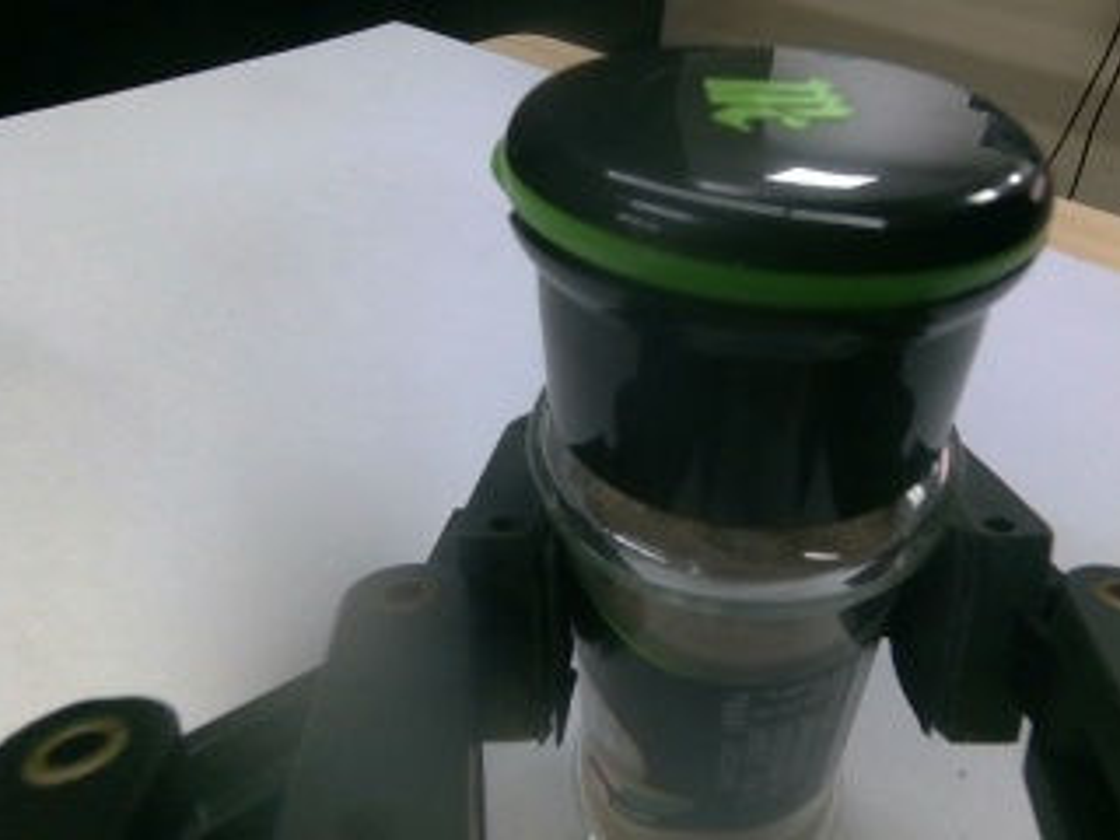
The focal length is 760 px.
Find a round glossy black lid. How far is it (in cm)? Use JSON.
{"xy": [768, 176], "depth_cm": 4.6}
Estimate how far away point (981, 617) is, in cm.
7.3
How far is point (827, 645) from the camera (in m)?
0.07
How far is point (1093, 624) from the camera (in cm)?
6.2
